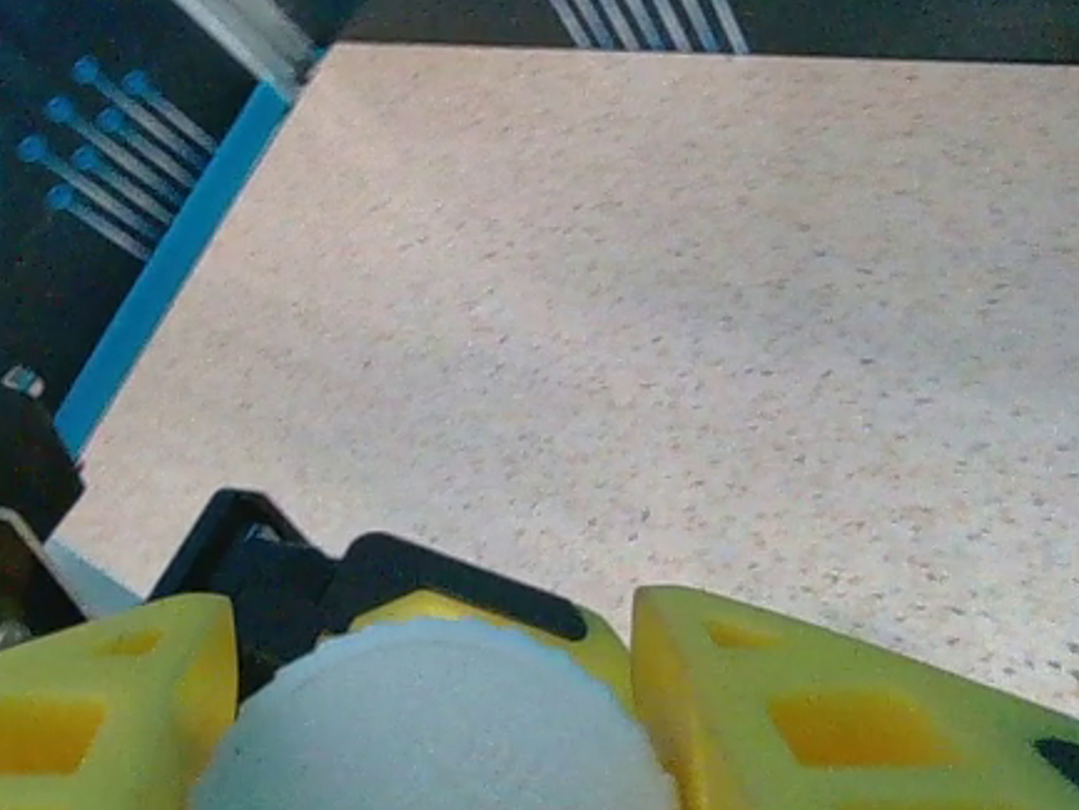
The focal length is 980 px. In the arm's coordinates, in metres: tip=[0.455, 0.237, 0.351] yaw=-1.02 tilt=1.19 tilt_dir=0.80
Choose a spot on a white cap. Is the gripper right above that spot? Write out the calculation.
White cap: pixel (419, 778)
Going straight down, the gripper lands at: (431, 639)
Offset right in the picture: about 0.004 m
Offset up in the picture: about -0.014 m
Picture right, in the arm's axes = (cos(yaw), sin(yaw)) = (cos(-1.02), sin(-1.02)) = (0.523, -0.852)
Picture up, in the arm's axes = (-sin(yaw), cos(yaw)) = (0.852, 0.523)
Move = offset right * picture right + offset up * picture up = 0.004 * (0.523, -0.852) + (-0.014) * (0.852, 0.523) = (-0.010, -0.011) m
New position = tip + move = (0.455, 0.237) + (-0.010, -0.011) = (0.445, 0.226) m
Distance to move = sqrt((-0.010)^2 + (-0.011)^2) = 0.015 m
Lined up (within 0.02 m)? 0.015 < 0.02, so yes
